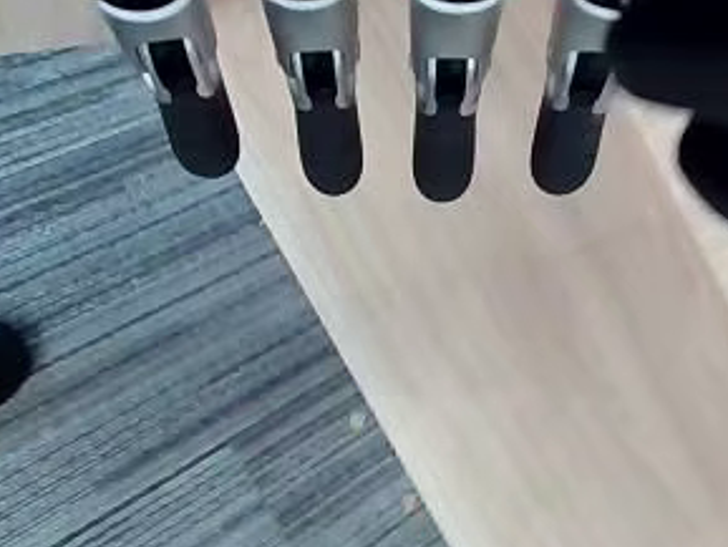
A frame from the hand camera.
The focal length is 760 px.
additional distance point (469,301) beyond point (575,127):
49 cm.
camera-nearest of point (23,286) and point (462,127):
Point (462,127).
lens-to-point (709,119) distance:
5 cm.
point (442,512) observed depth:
63 cm.
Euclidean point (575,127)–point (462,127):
3 cm.
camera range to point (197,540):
59 cm.
